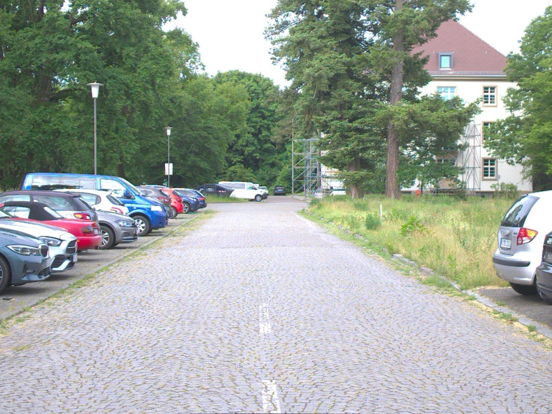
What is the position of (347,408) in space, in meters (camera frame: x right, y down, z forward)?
(0.50, 1.40, 8.30)

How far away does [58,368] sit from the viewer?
33.9ft

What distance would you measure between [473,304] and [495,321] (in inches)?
80.7

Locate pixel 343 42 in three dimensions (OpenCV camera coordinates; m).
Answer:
(4.49, -10.80, 78.30)

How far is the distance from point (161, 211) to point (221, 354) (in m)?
27.1

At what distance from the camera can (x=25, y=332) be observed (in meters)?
13.2

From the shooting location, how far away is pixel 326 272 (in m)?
21.2

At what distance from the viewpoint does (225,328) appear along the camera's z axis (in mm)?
13042

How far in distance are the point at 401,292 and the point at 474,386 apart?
818 cm

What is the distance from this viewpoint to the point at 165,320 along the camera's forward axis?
13.9 metres

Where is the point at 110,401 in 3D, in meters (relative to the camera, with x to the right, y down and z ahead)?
(-1.22, 1.43, 8.72)

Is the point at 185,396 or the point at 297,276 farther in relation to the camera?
the point at 297,276

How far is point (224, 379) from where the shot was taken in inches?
376

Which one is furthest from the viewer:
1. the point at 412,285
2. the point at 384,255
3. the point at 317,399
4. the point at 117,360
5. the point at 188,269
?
the point at 384,255

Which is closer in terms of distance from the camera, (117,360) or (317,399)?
(317,399)

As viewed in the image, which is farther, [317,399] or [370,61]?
[370,61]

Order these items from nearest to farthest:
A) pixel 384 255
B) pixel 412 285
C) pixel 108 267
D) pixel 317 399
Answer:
1. pixel 317 399
2. pixel 412 285
3. pixel 108 267
4. pixel 384 255

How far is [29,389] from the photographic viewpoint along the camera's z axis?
9.21m

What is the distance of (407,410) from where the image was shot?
8.32 meters

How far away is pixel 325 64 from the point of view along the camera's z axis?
7664 centimetres

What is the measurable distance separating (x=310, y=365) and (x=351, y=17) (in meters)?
68.5

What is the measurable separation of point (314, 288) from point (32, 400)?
374 inches

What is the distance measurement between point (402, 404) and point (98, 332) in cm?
520
